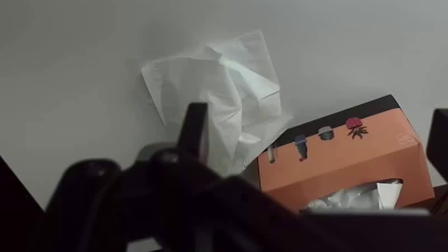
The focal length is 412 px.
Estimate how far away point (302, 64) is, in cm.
63.3
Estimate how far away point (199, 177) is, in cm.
10.5
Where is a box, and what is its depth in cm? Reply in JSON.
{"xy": [337, 146], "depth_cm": 61.3}
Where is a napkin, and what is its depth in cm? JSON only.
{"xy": [236, 95], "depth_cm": 60.4}
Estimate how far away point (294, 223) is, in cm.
8.4
